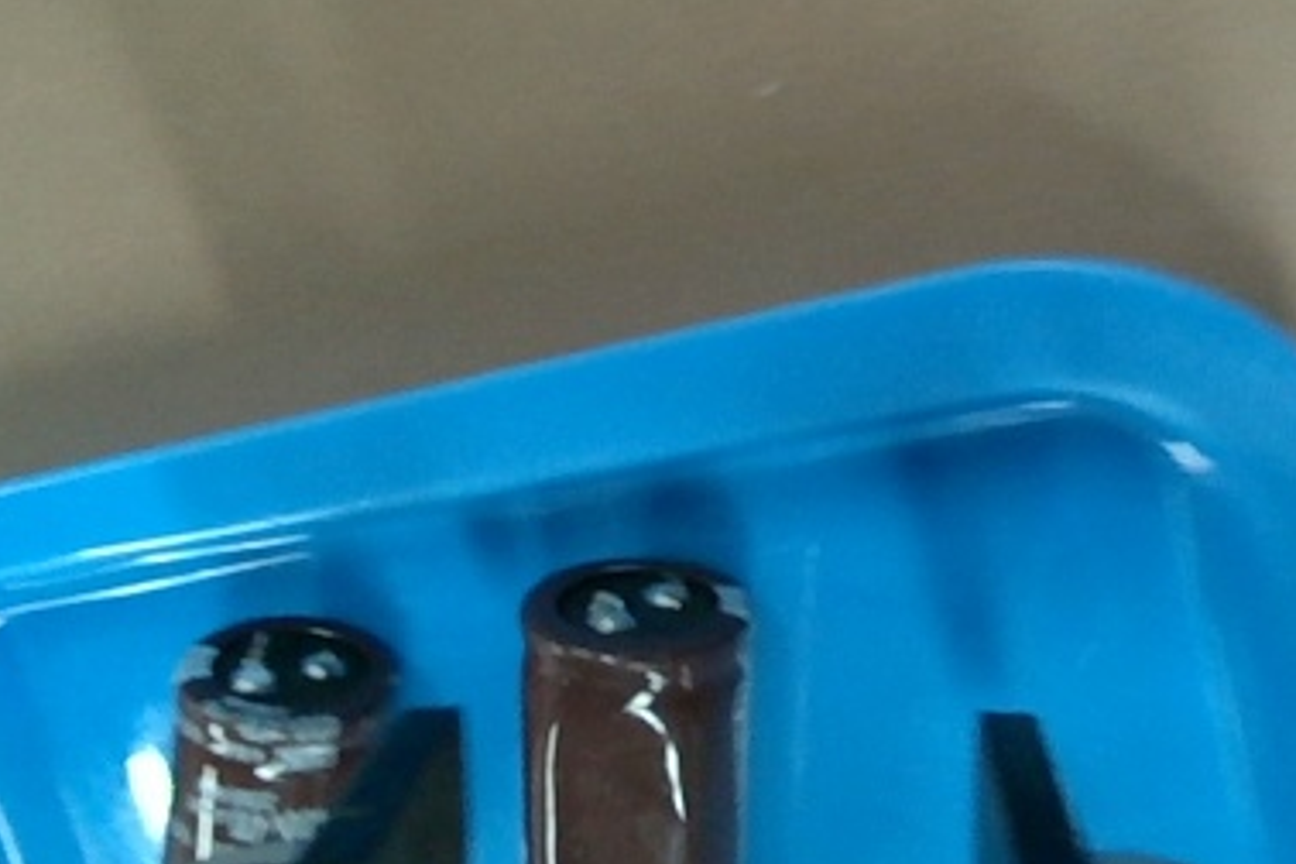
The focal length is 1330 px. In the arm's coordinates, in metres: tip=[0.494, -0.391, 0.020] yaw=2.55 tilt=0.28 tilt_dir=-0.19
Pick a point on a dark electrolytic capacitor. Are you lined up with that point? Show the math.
Dark electrolytic capacitor: at (632, 663)
Spot straight below the gripper: (716, 818)
Error right in the picture ≈ -0.008 m
Error up in the picture ≈ 0.024 m
Picture right, in the arm's axes = (cos(yaw), sin(yaw)) = (cos(2.55), sin(2.55)) = (-0.830, 0.558)
Picture up, in the arm's axes = (-sin(yaw), cos(yaw)) = (-0.558, -0.830)
Move = error right × picture right + error up × picture up = -0.008 × (-0.830, 0.558) + 0.024 × (-0.558, -0.830) = (-0.007, -0.024) m
Goal = tip + move = (0.494, -0.391) + (-0.007, -0.024) = (0.487, -0.415) m
Length of the move = √((-0.007)² + (-0.024)²) = 0.025 m
Lined up (within 0.02 m)? 0.025 ≥ 0.02, so no
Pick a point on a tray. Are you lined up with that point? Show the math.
Tray: at (1057, 492)
Spot straight below the gripper: (716, 818)
Error right in the picture ≈ 0.039 m
Error up in the picture ≈ 0.038 m
Picture right, in the arm's axes = (cos(yaw), sin(yaw)) = (cos(2.55), sin(2.55)) = (-0.830, 0.558)
Picture up, in the arm's axes = (-sin(yaw), cos(yaw)) = (-0.558, -0.830)
Move = error right × picture right + error up × picture up = 0.039 × (-0.830, 0.558) + 0.038 × (-0.558, -0.830) = (-0.054, -0.010) m
Goal = tip + move = (0.494, -0.391) + (-0.054, -0.010) = (0.440, -0.401) m
Length of the move = √((-0.054)² + (-0.010)²) = 0.055 m
Lined up (within 0.02 m)? 0.055 ≥ 0.02, so no
